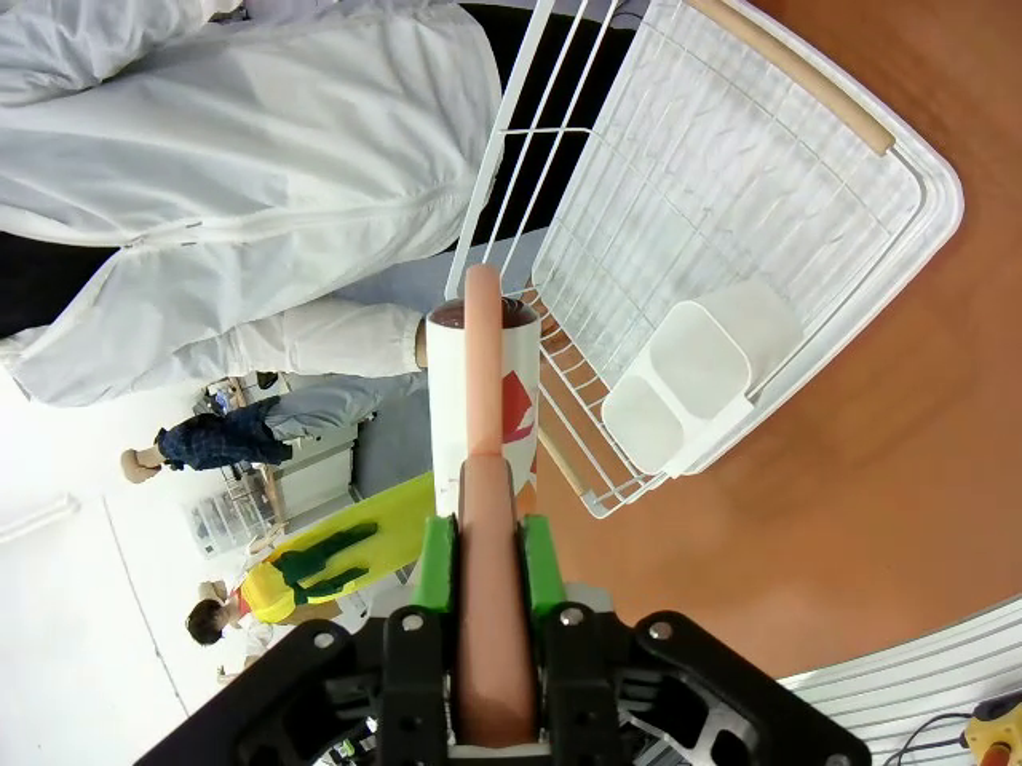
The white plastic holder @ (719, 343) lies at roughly 375 mm from the camera.
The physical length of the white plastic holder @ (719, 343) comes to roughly 180 mm.
